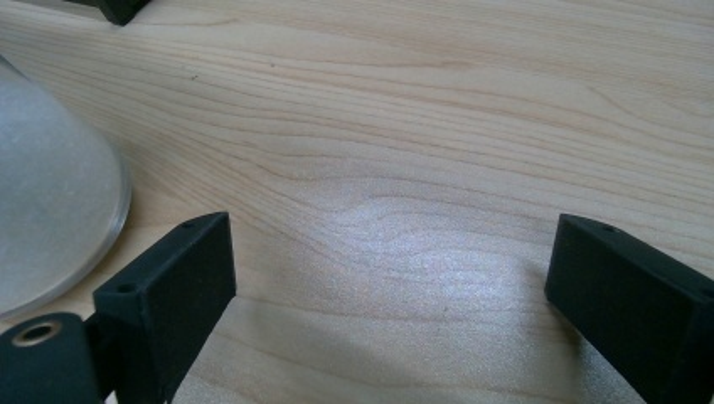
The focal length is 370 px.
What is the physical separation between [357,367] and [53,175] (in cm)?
6.6

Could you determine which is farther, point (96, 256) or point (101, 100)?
point (101, 100)

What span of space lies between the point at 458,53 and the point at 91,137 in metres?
0.097

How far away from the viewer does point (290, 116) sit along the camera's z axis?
0.100 metres

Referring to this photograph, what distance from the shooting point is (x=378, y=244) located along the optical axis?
8.0 cm

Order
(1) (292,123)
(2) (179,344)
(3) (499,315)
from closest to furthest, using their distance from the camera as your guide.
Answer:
(2) (179,344) < (3) (499,315) < (1) (292,123)

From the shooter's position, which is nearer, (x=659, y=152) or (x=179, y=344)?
(x=179, y=344)

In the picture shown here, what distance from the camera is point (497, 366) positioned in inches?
2.64

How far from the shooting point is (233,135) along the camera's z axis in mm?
99

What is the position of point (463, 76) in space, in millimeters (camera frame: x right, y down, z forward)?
(30, -35, 103)

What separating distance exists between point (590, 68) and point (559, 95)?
14 mm

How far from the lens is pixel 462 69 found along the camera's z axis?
0.343 feet

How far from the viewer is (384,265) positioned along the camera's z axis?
0.078 meters

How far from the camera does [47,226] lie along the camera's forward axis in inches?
2.58

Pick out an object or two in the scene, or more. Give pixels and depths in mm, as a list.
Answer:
- cup (53, 192): 66 mm

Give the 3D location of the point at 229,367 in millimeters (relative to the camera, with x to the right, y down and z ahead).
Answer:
(-24, 32, 70)

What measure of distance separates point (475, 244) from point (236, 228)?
0.177ft

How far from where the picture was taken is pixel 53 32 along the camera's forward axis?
12.8 cm
